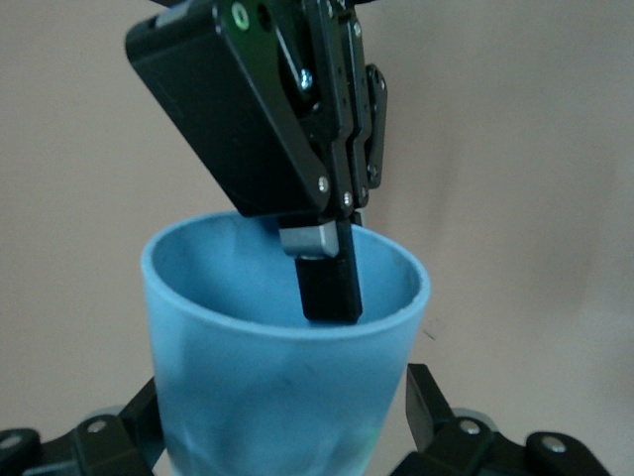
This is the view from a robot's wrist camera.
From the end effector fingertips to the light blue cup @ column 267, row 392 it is 0.076 meters.
